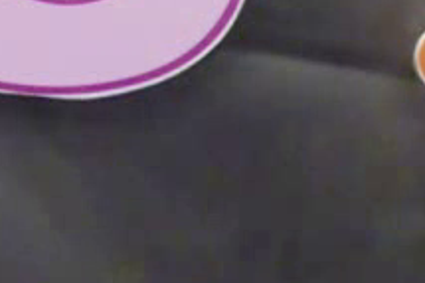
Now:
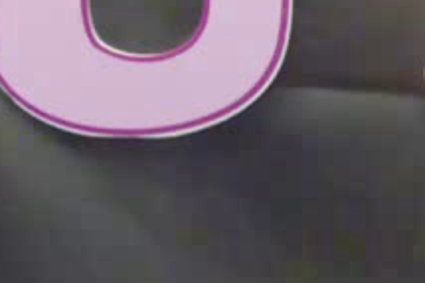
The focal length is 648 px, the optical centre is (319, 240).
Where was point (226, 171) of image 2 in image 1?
[150, 147]
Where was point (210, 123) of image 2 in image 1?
[136, 87]
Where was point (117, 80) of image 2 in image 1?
[24, 23]
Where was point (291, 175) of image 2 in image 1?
[226, 160]
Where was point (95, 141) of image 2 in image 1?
out of view
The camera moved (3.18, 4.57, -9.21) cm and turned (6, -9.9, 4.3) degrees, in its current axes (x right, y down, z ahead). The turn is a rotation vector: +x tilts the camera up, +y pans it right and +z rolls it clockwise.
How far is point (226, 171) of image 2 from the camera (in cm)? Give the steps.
Match in image 1: (150, 147)
Lens distortion: too large to triangulate
Depth ≈ 51.8 cm
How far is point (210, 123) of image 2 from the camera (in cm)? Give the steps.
Match in image 1: (136, 87)
Lens distortion: too large to triangulate
Depth ≈ 50.1 cm
